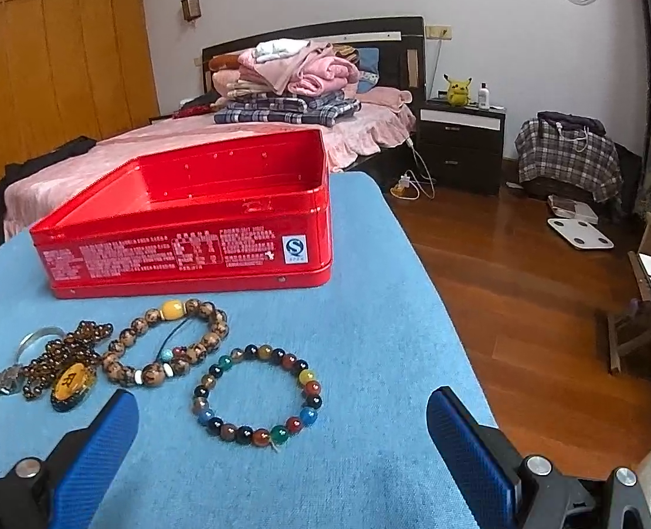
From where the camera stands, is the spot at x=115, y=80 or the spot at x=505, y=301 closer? The spot at x=505, y=301
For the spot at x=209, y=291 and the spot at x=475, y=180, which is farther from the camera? The spot at x=475, y=180
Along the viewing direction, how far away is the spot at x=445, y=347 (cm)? Around 19.0 centimetres
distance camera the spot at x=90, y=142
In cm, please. Around 164.2 centimetres
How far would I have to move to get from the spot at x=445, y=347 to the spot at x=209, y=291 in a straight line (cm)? Around 16.3 centimetres
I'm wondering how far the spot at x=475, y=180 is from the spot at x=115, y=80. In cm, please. Around 335.2 centimetres
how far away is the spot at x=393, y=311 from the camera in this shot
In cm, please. Around 22.2 centimetres
